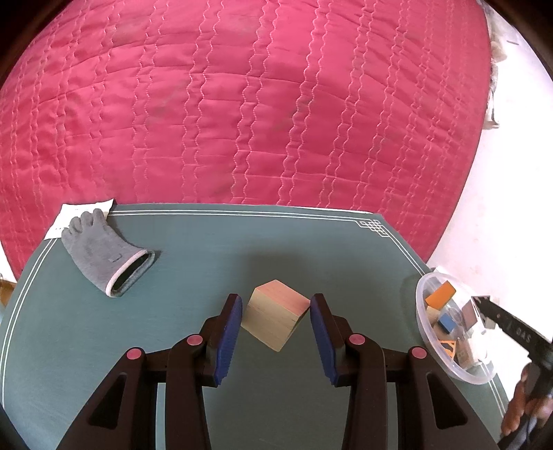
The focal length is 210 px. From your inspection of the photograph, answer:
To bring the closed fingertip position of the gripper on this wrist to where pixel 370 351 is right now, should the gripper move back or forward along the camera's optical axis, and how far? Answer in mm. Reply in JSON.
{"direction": "back", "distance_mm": 63}

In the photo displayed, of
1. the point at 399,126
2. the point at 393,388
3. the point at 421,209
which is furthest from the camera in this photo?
the point at 421,209

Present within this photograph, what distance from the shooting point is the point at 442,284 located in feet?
1.014

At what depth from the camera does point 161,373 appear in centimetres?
6.1

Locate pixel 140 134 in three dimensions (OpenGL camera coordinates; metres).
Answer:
(-0.246, 0.194, -0.285)

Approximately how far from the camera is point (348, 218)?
0.470m

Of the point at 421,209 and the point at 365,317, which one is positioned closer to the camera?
the point at 365,317

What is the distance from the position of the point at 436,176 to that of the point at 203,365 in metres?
0.758

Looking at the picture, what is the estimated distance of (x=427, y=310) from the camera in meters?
0.252

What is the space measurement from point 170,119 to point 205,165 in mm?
113

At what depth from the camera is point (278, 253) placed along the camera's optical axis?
323mm

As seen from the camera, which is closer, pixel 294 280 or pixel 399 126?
pixel 294 280

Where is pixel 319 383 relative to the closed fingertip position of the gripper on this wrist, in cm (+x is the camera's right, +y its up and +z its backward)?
(4.2, -10.3, -4.4)

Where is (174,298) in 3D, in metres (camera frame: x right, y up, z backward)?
(-0.119, -0.063, -0.220)

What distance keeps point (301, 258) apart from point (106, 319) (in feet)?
0.923

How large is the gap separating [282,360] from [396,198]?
54.1 centimetres

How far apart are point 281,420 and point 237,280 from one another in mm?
175

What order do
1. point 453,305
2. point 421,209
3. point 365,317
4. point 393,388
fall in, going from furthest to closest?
point 421,209 → point 453,305 → point 365,317 → point 393,388

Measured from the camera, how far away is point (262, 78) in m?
0.290

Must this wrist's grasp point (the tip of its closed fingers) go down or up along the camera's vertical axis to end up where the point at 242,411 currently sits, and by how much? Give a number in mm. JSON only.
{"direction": "down", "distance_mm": 110}

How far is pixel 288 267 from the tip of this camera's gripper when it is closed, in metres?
0.173

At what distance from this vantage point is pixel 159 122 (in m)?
0.287

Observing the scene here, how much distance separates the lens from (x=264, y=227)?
37.1 centimetres

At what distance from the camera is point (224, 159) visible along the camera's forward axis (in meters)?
0.367

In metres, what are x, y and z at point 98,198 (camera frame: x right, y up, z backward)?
(-0.364, 0.092, -0.312)

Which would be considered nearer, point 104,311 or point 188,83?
point 104,311

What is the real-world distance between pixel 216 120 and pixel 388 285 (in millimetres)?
407
